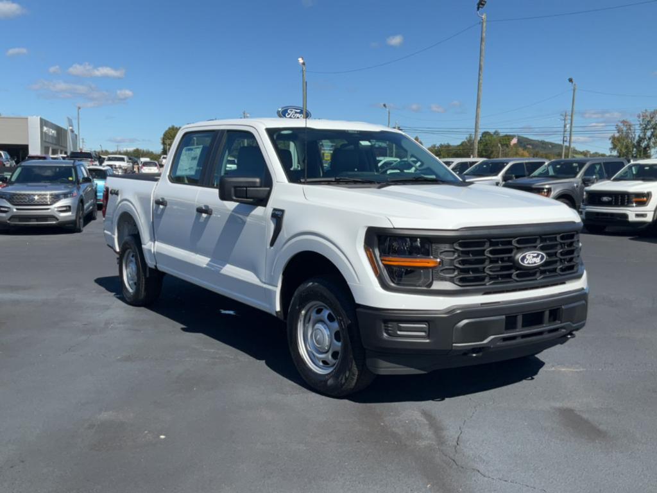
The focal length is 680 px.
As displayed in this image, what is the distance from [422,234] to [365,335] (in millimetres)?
748

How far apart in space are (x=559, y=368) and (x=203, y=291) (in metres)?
4.71

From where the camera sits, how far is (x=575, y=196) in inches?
682

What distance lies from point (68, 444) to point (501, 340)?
2.77 m

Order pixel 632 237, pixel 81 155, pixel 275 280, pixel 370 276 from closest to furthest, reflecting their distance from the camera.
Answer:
1. pixel 370 276
2. pixel 275 280
3. pixel 632 237
4. pixel 81 155

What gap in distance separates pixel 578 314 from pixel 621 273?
6.24 metres

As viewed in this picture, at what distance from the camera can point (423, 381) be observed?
5.30 metres

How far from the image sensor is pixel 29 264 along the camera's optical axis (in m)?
11.0

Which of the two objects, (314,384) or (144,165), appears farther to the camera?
(144,165)

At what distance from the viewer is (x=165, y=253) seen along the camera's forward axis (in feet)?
22.6

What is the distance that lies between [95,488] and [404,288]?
210cm

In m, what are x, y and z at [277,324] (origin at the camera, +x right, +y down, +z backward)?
(-0.53, 0.82, -7.10)

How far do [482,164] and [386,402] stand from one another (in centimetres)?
1824

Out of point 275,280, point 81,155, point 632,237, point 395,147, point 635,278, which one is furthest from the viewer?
point 81,155

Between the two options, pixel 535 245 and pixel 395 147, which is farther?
pixel 395 147

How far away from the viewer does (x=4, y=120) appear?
64.8 meters

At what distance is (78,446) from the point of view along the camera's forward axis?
407 cm

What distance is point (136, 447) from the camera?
13.3ft

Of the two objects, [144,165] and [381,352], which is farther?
[144,165]

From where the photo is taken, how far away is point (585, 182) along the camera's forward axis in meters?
18.0

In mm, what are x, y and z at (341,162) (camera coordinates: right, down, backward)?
(107, -714, -5793)

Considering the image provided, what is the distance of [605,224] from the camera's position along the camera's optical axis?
51.8 ft

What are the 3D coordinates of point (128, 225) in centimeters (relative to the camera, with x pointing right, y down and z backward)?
(-233, -24, -790)
